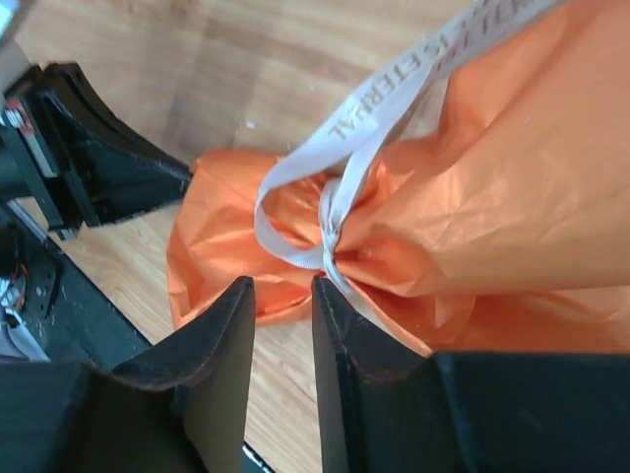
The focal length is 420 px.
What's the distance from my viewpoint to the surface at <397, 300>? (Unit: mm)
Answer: 181 mm
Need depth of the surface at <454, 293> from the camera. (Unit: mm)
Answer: 158 mm
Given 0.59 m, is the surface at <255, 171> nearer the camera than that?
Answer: Yep
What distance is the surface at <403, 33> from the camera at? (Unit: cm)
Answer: 24.1 cm
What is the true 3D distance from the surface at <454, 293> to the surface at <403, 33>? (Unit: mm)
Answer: 159 mm
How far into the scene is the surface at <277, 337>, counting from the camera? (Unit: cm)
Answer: 29.3 cm
